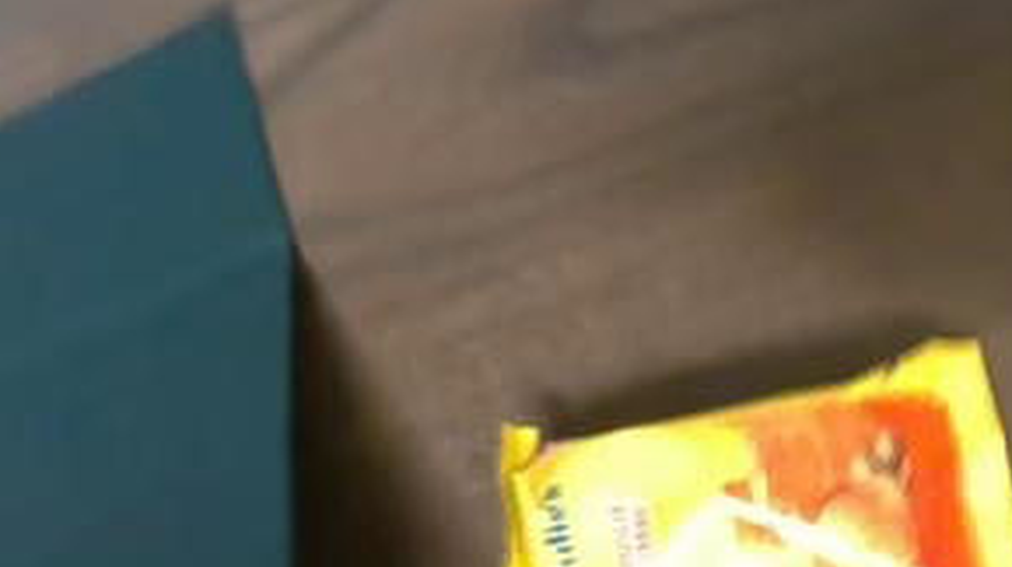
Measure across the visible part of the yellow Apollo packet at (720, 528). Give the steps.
Real size ≈ 11.0 cm
Edge pixels: (510, 560), (1008, 486)
Size in pixels = √((1008 - 510)² + (560 - 486)²) = 503 px
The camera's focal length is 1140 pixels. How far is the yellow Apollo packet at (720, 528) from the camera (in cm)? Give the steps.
Depth = focal length · real size / size in pixels = 1140 · 11.0 / 503 = 24.9 cm
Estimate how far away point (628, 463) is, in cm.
25.0
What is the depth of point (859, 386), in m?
0.246
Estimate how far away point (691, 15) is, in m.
0.299
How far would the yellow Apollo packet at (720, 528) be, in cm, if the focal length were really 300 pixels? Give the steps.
Depth = focal length · real size / size in pixels = 300 · 11.0 / 503 = 6.6 cm
